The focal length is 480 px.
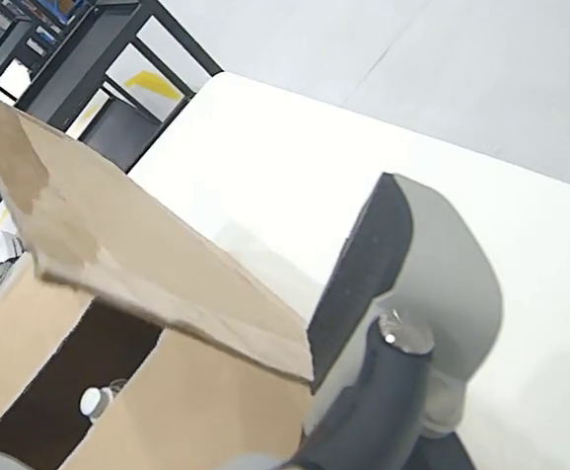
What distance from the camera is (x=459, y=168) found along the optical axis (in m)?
0.390

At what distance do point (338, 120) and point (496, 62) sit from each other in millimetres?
987

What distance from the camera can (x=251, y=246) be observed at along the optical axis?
0.467 meters

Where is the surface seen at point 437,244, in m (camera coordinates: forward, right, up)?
(0.091, 0.024, -0.002)

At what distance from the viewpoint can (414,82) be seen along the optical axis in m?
1.420

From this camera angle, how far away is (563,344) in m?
0.306

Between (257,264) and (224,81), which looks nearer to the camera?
(257,264)

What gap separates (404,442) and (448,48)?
4.918ft

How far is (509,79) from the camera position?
4.125ft

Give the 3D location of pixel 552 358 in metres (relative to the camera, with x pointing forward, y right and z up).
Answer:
(0.305, 0.136, -0.065)

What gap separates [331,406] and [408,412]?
0.010m

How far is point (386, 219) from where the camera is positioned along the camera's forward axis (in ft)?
0.319

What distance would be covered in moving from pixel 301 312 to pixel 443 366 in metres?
0.319

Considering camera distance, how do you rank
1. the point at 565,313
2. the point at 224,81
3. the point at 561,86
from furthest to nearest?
the point at 561,86 > the point at 224,81 > the point at 565,313

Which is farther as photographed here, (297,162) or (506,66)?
(506,66)

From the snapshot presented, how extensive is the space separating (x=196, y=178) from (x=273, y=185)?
12.8 cm

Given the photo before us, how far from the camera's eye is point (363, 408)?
0.074 metres

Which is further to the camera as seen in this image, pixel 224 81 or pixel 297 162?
pixel 224 81

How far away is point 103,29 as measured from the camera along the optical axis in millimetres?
849

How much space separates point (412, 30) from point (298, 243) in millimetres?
1306

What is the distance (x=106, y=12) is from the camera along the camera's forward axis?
92.2 cm

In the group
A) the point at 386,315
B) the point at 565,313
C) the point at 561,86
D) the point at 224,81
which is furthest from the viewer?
the point at 561,86

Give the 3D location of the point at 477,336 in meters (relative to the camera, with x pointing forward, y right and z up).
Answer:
(0.090, 0.029, -0.016)
